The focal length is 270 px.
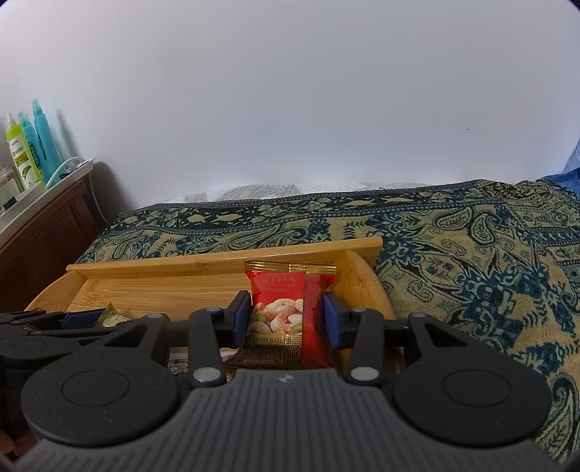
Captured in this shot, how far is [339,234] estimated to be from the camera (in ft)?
0.888

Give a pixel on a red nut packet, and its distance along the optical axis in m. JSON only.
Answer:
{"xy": [286, 312], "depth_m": 0.128}

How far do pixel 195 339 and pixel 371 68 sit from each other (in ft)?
1.221

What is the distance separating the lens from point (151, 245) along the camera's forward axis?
31.7 centimetres

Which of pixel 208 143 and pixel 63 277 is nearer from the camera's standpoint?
pixel 63 277

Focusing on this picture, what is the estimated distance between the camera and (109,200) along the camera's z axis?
0.529 metres

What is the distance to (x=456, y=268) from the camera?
0.194 meters

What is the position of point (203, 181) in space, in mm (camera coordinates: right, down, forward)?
(-149, -89, 457)

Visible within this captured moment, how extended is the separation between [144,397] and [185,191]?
473 millimetres

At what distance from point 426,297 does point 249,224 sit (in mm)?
216

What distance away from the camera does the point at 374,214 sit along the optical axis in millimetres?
290

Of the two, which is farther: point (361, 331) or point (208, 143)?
point (208, 143)

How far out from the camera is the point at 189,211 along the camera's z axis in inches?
15.38

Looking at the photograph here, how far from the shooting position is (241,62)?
331 millimetres

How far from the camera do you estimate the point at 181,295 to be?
0.221 m

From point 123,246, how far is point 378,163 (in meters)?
0.396

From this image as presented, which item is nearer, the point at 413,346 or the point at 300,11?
the point at 413,346

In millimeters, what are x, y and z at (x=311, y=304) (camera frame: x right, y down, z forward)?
(12, 36, 132)
